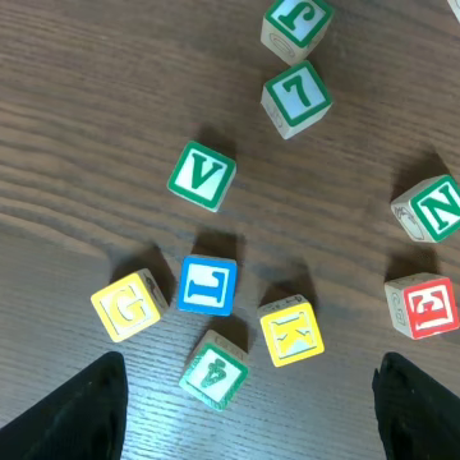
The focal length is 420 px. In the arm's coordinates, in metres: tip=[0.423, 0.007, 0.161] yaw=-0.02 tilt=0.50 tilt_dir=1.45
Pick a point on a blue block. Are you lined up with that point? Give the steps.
Blue block: at (210, 272)
Spot straight below the gripper: (232, 301)
Gap right in the picture ≈ -0.012 m
Gap up in the picture ≈ 0.016 m
Picture right, in the arm's axes = (cos(yaw), sin(yaw)) = (cos(-0.02), sin(-0.02)) = (1.000, -0.020)
Picture up, in the arm's axes = (-sin(yaw), cos(yaw)) = (0.020, 1.000)
Move = gap right × picture right + gap up × picture up = -0.012 × (1.000, -0.020) + 0.016 × (0.020, 1.000) = (-0.012, 0.016) m
New position = tip + move = (0.423, 0.007) + (-0.012, 0.016) = (0.411, 0.023) m
Length of the move = √((-0.012)² + 0.016²) = 0.02000 m
Lined up (within 0.02 m)? 0.02000 ≥ 0.02, so no
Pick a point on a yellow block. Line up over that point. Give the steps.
Yellow block: at (289, 325)
Spot straight below the gripper: (232, 301)
Gap right in the picture ≈ 0.032 m
Gap up in the picture ≈ -0.013 m
Picture right, in the arm's axes = (cos(yaw), sin(yaw)) = (cos(-0.02), sin(-0.02)) = (1.000, -0.020)
Picture up, in the arm's axes = (-sin(yaw), cos(yaw)) = (0.020, 1.000)
Move = gap right × picture right + gap up × picture up = 0.032 × (1.000, -0.020) + (-0.013) × (0.020, 1.000) = (0.032, -0.014) m
New position = tip + move = (0.423, 0.007) + (0.032, -0.014) = (0.455, -0.007) m
Length of the move = √(0.032² + (-0.014)²) = 0.035 m
Lined up before the move (within 0.02 m)? 0.035 ≥ 0.02, so no
